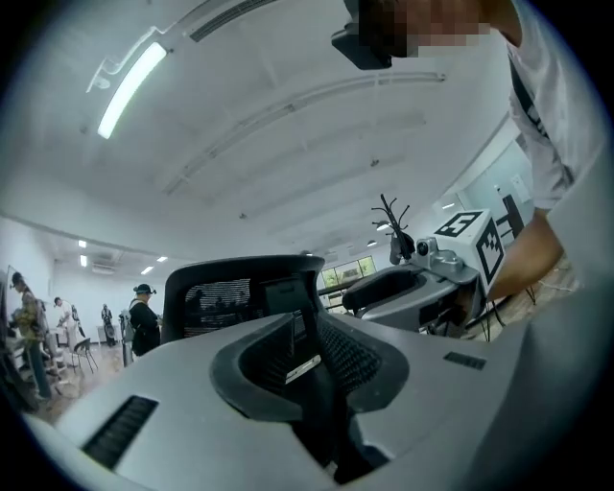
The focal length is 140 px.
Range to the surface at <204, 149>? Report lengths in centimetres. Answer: roughly 243.7 centimetres
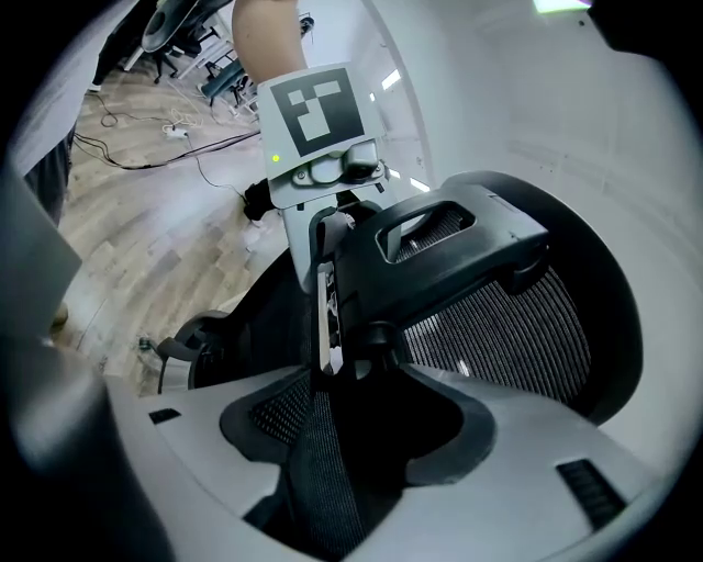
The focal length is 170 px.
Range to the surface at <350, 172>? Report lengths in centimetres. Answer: roughly 12.1 centimetres
